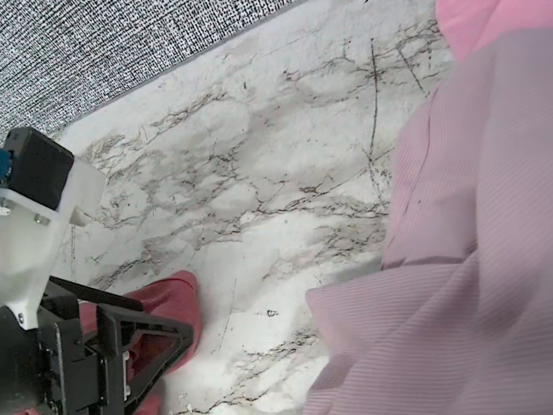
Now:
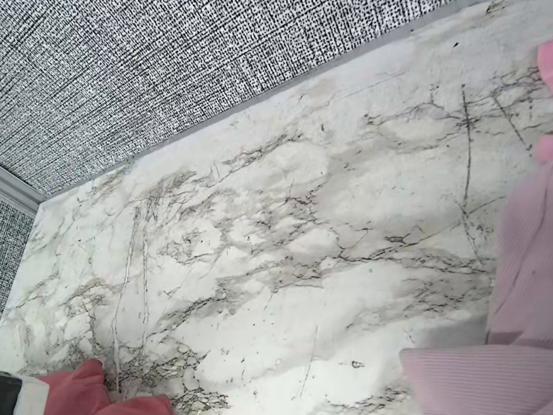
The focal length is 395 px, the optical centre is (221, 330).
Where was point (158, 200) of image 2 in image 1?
hidden
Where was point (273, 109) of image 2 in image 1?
[199, 69]
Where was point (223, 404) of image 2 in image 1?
hidden
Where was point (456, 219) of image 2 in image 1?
[363, 167]
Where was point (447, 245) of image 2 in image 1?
[354, 191]
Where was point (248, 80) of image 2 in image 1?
[176, 41]
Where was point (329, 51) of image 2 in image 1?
[254, 13]
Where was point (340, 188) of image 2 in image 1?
[260, 144]
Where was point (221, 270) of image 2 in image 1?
[147, 232]
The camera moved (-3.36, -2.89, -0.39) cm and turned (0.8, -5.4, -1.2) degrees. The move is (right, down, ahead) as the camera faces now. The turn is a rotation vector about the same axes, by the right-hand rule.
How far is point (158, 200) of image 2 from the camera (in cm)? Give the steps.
In image 1: hidden, so can't triangulate
Depth ≈ 50.7 cm
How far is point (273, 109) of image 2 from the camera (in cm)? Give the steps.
In image 1: (199, 69)
Lens distortion: small, but non-square pixels can throw off triangulation
Depth ≈ 42.2 cm
